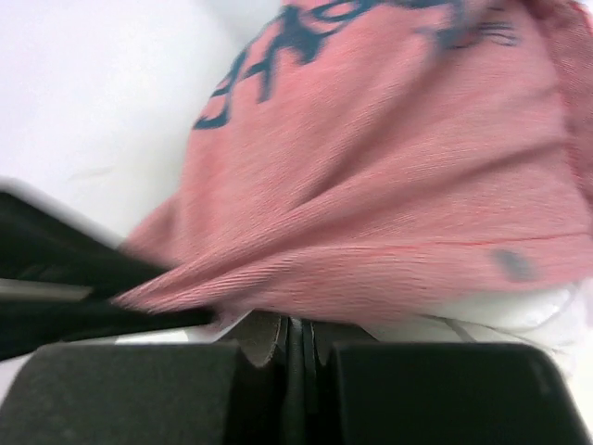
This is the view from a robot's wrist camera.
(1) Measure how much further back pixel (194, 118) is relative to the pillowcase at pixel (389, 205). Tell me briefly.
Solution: I'd say 71.5 cm.
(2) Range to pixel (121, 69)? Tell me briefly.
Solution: About 71.4 cm.
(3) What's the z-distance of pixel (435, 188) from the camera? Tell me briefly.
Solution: Its depth is about 12.1 cm.
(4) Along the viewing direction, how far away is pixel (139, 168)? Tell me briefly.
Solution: The depth is 76.7 cm.
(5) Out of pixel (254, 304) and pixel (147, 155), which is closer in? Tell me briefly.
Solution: Pixel (254, 304) is in front.
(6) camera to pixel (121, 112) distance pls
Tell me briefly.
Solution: Pixel (121, 112) sits about 72.6 cm away.
